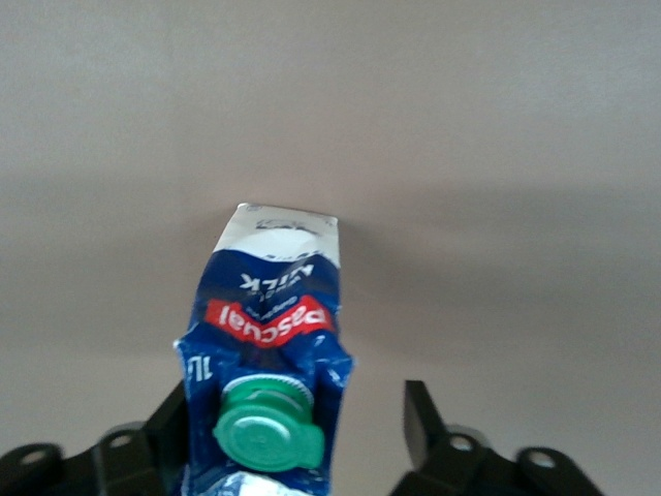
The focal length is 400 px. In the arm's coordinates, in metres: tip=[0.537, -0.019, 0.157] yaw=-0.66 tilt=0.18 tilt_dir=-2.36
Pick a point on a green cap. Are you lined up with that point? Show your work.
Green cap: pixel (264, 429)
Spot straight below the gripper: (307, 395)
Error right in the image ≈ -0.009 m
Error up in the image ≈ 0.018 m, ignoring height (the point only appears below the landing spot because of the viewpoint)
Image right, in the arm's axes = (cos(yaw), sin(yaw)) = (cos(-0.66), sin(-0.66)) = (0.790, -0.613)
Image up, in the arm's axes = (-sin(yaw), cos(yaw)) = (0.613, 0.790)
Move = error right · image right + error up · image up = -0.009 · (0.790, -0.613) + 0.018 · (0.613, 0.790) = (0.004, 0.020) m
New position = tip + move = (0.537, -0.019) + (0.004, 0.020) = (0.541, 0.001) m
Length of the move = √(0.004² + 0.020²) = 0.02040 m
Lined up (within 0.02 m)? 0.02040 ≥ 0.02, so no
